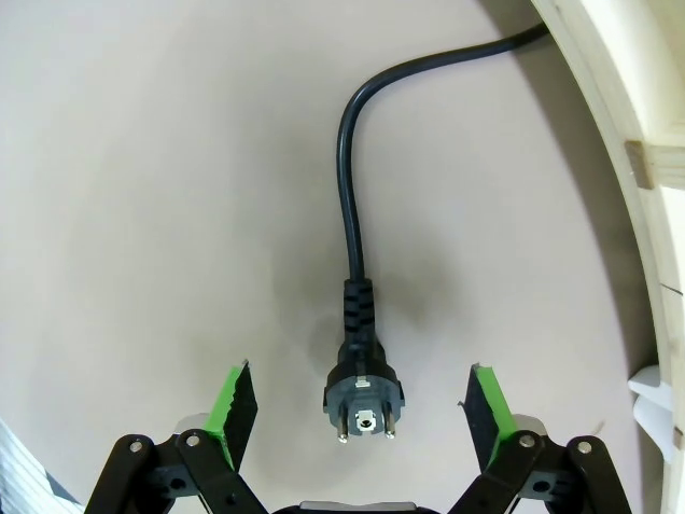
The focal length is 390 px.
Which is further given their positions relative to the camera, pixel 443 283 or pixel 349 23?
pixel 443 283

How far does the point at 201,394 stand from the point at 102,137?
0.467ft

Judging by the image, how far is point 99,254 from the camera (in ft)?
0.558

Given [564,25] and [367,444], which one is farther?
[367,444]

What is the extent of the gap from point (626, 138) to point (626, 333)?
0.151m

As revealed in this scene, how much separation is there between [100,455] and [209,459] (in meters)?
0.185

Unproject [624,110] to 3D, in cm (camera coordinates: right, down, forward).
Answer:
(10.5, -5.6, 11.1)

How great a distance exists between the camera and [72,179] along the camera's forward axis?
160mm

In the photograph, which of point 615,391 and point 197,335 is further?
point 615,391

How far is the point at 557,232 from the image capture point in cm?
18.5

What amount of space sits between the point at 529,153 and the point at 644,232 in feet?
0.227

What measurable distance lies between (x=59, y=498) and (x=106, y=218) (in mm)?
394

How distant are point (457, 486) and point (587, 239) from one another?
0.178 metres

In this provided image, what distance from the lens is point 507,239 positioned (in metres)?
0.184

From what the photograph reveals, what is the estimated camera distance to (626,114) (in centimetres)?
11.2

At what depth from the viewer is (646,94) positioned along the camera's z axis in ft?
0.345

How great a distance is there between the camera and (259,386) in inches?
7.58

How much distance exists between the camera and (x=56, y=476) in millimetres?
198

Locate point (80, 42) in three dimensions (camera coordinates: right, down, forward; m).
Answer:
(-0.133, -0.110, 0.144)

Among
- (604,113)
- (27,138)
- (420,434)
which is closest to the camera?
(604,113)

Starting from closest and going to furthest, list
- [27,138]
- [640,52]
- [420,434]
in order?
[640,52] → [27,138] → [420,434]

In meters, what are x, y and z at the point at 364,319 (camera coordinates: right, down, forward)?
(0.010, 0.028, 0.172)

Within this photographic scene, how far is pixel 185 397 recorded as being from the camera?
191mm
